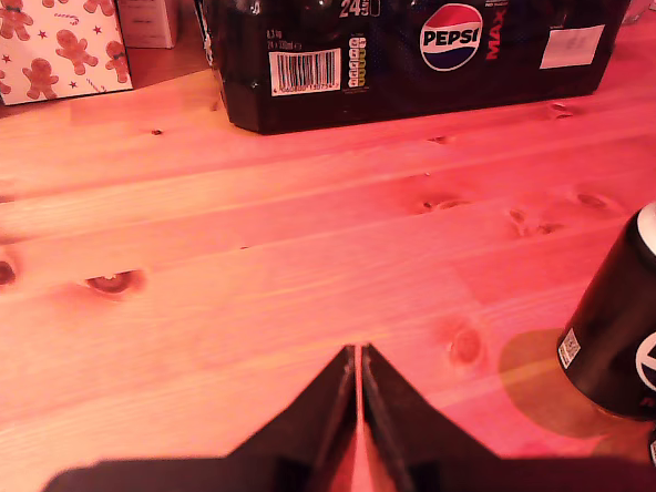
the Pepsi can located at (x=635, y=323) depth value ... 23 centimeters
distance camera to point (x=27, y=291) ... 31 centimeters
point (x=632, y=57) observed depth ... 60 centimeters
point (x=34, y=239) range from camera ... 35 centimeters
